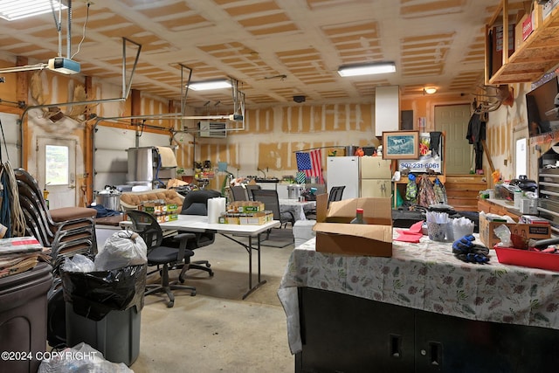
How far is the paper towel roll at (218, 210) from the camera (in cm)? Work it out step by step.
Opposite edges: (216, 197), (216, 223)
True size ≈ 28.5 cm
Apparent size = 223 - 197 = 26 px
Focal length ≈ 350 px
Distance from the camera = focal length · true size / apparent size = 350 · 28.5 / 26 = 383.7 cm
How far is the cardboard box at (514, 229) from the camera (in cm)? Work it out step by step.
Opposite edges: (478, 225), (551, 236)
True size ≈ 38.2 cm
Apparent size = √((551 - 478)² + (236 - 225)²) = 74 px
Distance from the camera = focal length · true size / apparent size = 350 · 38.2 / 74 = 180.7 cm
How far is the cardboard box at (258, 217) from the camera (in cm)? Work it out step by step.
Opposite edges: (239, 221), (273, 216)
True size ≈ 36.5 cm
Apparent size = √((273 - 239)² + (221 - 216)²) = 34 px
Distance from the camera = focal length · true size / apparent size = 350 · 36.5 / 34 = 375.7 cm
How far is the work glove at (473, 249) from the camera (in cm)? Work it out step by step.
Opposite edges: (451, 250), (489, 250)
True size ≈ 19.0 cm
Apparent size = 489 - 451 = 38 px
Distance from the camera = focal length · true size / apparent size = 350 · 19.0 / 38 = 175.0 cm
